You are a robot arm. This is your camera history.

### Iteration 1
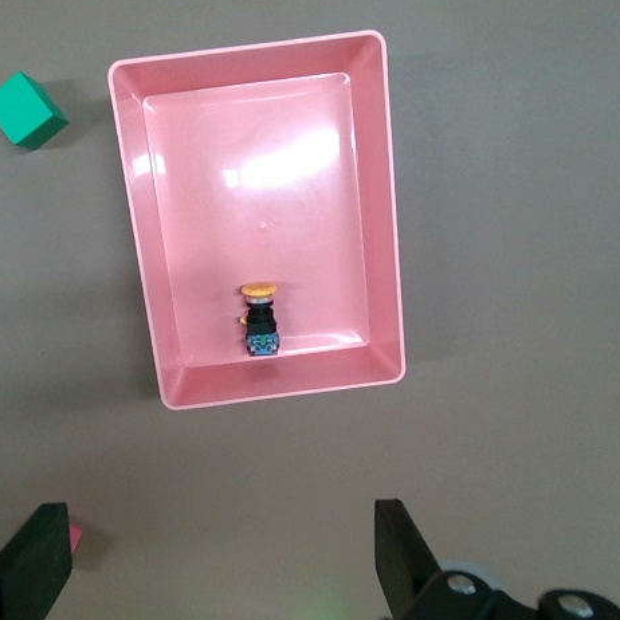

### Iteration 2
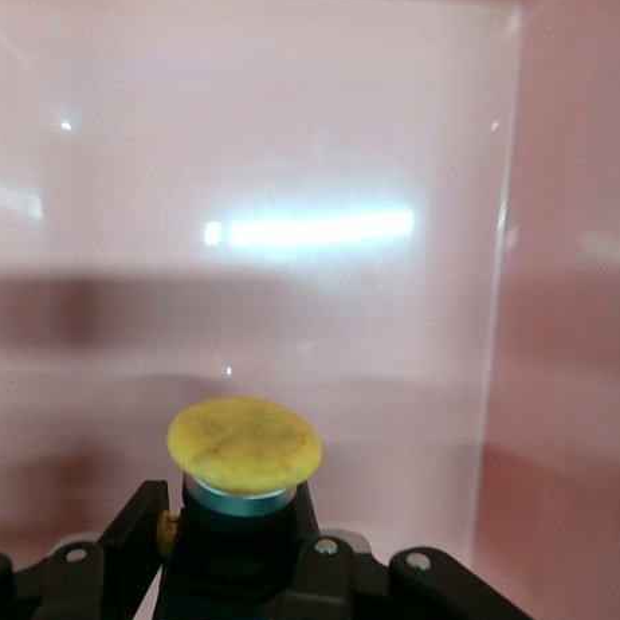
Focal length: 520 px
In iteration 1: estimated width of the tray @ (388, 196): 245 mm
